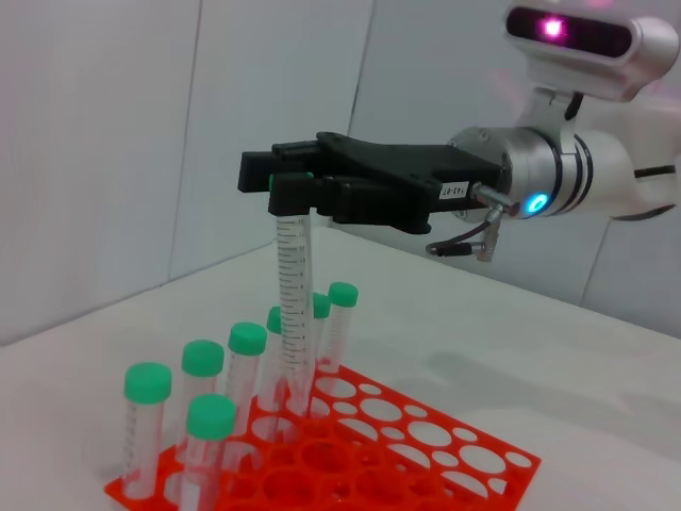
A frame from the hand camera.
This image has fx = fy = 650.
> How far away from the viewer does pixel (218, 312) sit (centimetres)?
65.2 centimetres
> How far away from the viewer does pixel (32, 220) sit (centimetres)?
50.5 centimetres
> How far away from the viewer does the rack at pixel (426, 468) sit (centimetres)?
39.2 centimetres
> How far away from the viewer does pixel (504, 100) sit (centimetres)?
91.5 centimetres
> How far away from the viewer does pixel (241, 131) sit (centimetres)?
73.1 centimetres
> How far away from the viewer does pixel (458, 401) sit (centimetres)?
58.2 centimetres
> From pixel (245, 418), how far is the rack at pixel (426, 468) (centimetres)?
11.3 centimetres
